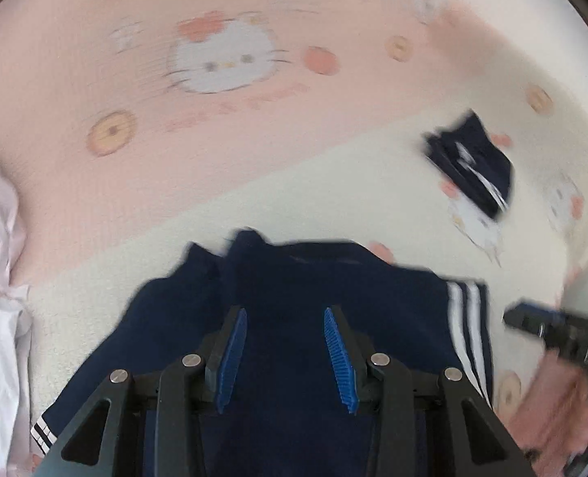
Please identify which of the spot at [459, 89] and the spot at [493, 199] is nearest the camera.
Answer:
the spot at [493, 199]
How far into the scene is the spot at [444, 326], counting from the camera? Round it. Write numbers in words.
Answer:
eighteen centimetres
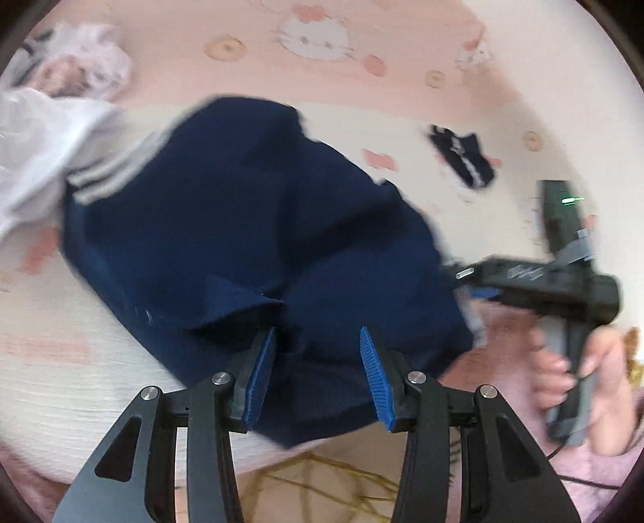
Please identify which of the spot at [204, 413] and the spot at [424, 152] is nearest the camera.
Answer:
the spot at [204, 413]
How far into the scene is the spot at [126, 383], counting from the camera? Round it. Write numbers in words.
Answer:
thirteen centimetres
